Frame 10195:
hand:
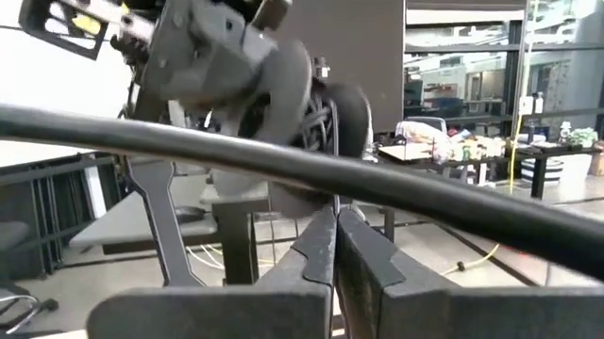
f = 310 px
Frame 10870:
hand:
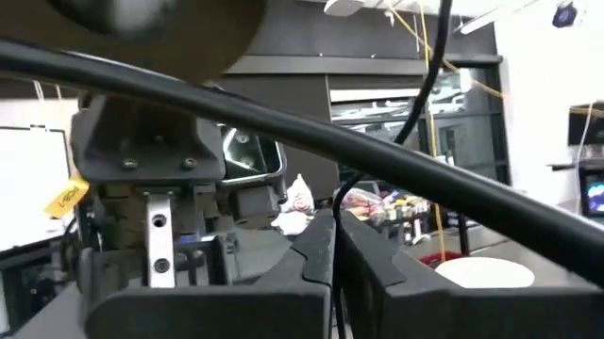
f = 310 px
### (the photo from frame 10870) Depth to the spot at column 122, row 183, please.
Depth: 0.13 meters.

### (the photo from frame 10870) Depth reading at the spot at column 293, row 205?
I'd estimate 3.06 meters.

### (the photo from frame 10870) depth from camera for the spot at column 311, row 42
Looks like 3.52 meters.

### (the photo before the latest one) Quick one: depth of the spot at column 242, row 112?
Maybe 0.22 meters.

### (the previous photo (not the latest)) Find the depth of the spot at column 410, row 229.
About 2.84 meters from the camera.

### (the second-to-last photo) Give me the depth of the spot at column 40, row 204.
About 2.21 meters.

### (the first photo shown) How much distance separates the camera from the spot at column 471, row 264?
2.21 meters or so.

